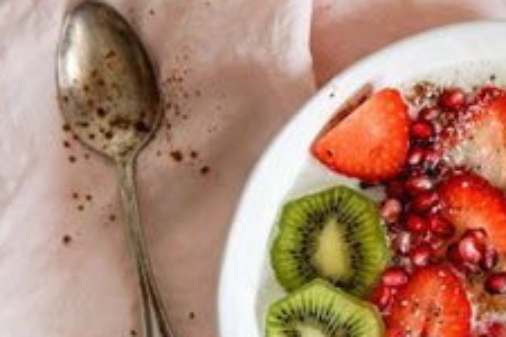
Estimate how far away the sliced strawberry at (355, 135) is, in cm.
61.1
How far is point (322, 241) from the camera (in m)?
0.62
